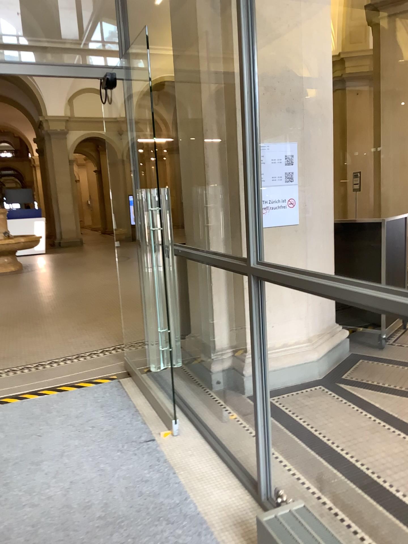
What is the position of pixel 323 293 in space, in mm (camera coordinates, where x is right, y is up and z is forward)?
(385, -74, 1471)

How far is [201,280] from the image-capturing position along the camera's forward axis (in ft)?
11.5

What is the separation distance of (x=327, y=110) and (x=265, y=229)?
1138 millimetres

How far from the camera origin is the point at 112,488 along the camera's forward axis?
2.32 m

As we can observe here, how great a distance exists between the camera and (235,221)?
3.29 m

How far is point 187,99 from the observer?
3535 millimetres

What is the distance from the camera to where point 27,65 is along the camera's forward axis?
328 cm

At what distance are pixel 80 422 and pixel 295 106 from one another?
2.75 meters

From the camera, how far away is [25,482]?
2.41 metres

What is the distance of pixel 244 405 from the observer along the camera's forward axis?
314cm

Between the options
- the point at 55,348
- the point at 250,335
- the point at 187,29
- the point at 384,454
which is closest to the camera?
the point at 250,335

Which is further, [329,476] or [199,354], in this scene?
[199,354]

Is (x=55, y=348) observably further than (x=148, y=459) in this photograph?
Yes

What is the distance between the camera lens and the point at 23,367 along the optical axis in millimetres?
4133

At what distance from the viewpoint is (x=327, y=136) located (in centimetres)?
358

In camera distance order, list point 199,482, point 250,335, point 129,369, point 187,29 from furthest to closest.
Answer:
point 129,369
point 187,29
point 199,482
point 250,335

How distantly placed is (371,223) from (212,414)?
2274 mm

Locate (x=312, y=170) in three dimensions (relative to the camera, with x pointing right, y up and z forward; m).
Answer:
(0.84, 0.78, 3.53)

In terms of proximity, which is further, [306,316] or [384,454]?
[306,316]

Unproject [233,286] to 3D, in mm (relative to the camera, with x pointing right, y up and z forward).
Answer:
(223, -127, 3479)

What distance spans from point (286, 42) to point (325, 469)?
9.30 feet

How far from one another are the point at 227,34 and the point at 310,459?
108 inches

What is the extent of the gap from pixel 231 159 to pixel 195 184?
403 millimetres
